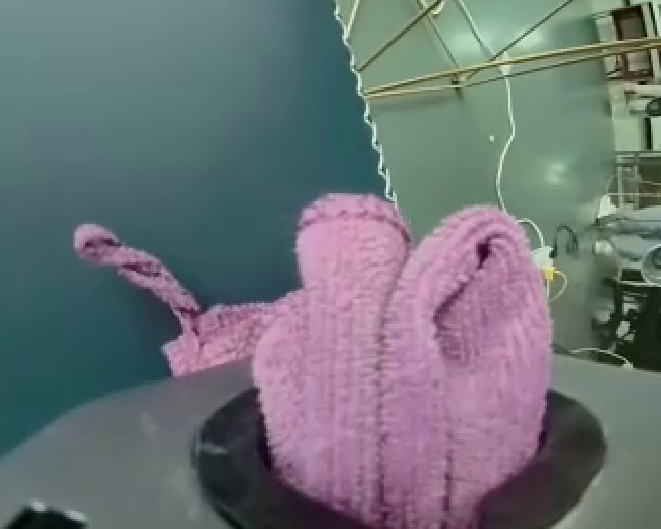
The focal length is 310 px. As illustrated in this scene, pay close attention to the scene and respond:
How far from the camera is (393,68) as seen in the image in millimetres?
596

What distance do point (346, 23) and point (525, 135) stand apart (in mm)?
829

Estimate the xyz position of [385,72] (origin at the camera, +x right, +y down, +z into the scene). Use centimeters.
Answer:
(11.3, -42.7, 58.8)

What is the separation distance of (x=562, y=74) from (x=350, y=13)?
4.144 feet

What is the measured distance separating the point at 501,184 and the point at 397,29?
616 mm

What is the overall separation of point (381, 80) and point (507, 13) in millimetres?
734

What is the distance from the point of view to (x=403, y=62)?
60.3 centimetres

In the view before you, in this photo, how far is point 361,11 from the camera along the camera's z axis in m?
0.520

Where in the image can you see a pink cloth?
(401, 367)

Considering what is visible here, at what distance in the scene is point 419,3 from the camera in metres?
0.574

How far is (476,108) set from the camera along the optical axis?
763 mm

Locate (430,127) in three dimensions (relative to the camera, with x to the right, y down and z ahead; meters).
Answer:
(0.248, -0.342, 0.690)

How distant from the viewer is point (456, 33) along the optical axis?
0.657 meters

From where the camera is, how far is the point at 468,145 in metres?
0.778

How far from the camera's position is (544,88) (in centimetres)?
94.8
